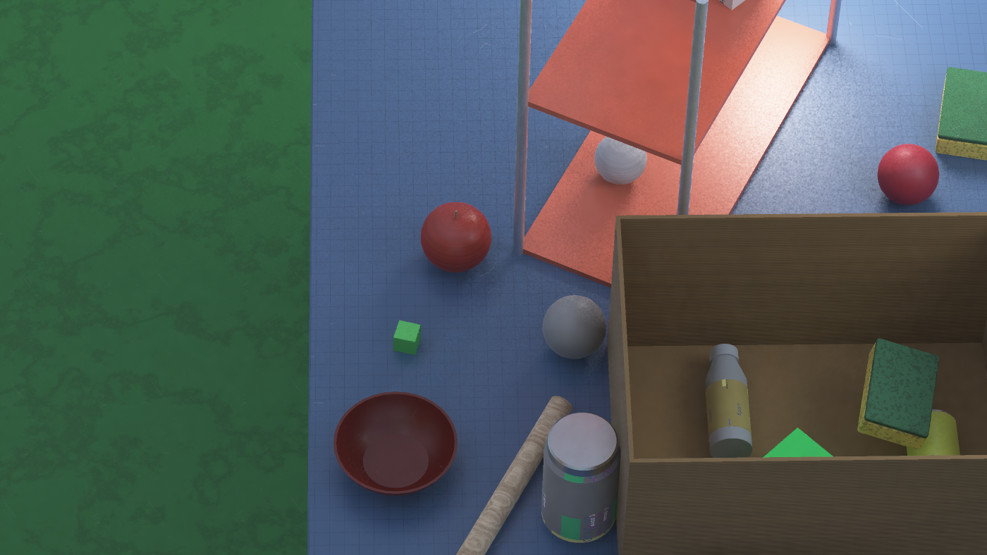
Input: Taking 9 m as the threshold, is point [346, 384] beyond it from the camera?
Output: no
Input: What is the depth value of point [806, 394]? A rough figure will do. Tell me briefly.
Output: Looks like 3.6 m.
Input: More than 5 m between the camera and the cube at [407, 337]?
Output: no
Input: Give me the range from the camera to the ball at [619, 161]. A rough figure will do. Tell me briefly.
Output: Close to 3.8 m.
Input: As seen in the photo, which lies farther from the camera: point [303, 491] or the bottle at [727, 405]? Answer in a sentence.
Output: That's point [303, 491].
